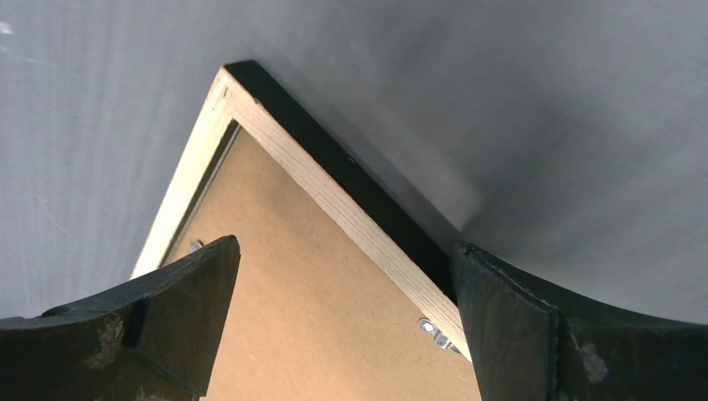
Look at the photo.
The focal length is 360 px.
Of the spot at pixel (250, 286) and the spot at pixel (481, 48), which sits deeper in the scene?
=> spot at pixel (250, 286)
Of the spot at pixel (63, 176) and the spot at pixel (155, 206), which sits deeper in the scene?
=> spot at pixel (63, 176)
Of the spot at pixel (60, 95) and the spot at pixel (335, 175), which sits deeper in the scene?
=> spot at pixel (60, 95)
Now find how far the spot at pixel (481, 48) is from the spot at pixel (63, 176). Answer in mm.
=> 323
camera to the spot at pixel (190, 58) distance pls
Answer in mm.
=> 174
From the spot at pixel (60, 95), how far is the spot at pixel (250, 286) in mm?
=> 185
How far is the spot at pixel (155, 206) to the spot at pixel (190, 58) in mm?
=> 114
